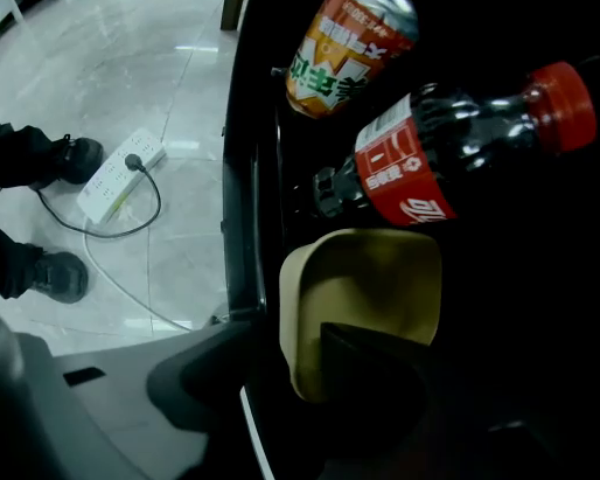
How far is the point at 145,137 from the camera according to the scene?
0.963 feet

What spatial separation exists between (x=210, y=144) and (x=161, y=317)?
17.23 inches

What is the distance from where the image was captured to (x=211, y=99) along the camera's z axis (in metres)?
0.383

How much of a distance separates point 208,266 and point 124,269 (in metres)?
0.200

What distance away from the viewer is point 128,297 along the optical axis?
0.283 metres

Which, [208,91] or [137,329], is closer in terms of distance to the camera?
[137,329]

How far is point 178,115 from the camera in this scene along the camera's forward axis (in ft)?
1.131

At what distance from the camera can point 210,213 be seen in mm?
376

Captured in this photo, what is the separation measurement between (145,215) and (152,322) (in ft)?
0.810

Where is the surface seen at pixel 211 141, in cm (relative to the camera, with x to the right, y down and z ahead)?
(-22.5, -25.4, 38.4)

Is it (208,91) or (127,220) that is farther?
(208,91)

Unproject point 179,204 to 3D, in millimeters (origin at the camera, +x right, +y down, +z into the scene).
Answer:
(-277, -79, 347)

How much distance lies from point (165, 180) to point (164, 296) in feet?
0.884

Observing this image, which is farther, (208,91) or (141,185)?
(208,91)

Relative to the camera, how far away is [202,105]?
0.372 m

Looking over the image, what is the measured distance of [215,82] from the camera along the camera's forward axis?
1.264 ft

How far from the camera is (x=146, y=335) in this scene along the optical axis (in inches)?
11.43

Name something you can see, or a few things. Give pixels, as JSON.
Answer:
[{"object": "fridge", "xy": [250, 164]}, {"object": "container", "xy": [369, 280]}]
